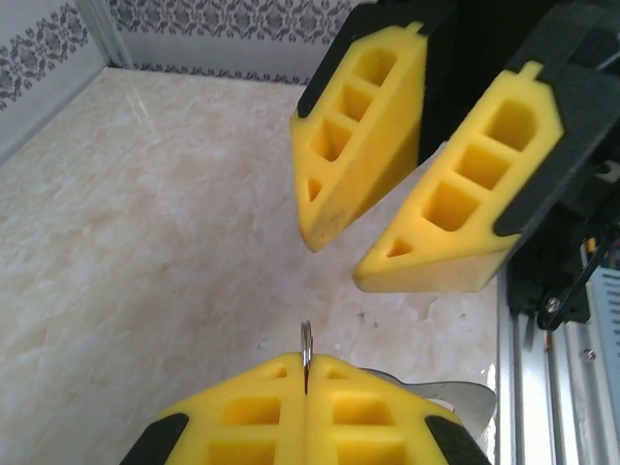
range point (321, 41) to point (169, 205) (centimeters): 39
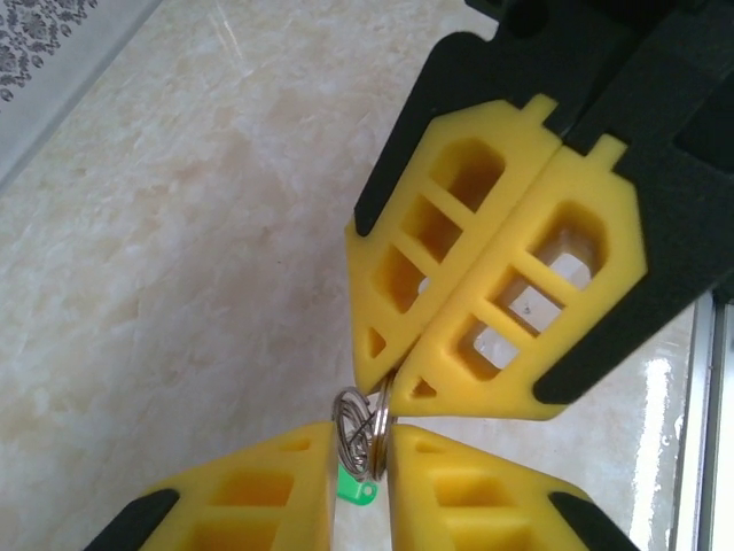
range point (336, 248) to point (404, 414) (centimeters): 33
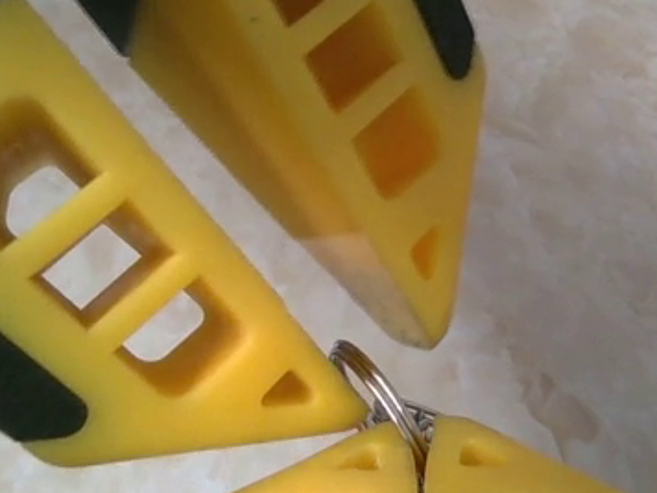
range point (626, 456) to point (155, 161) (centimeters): 33
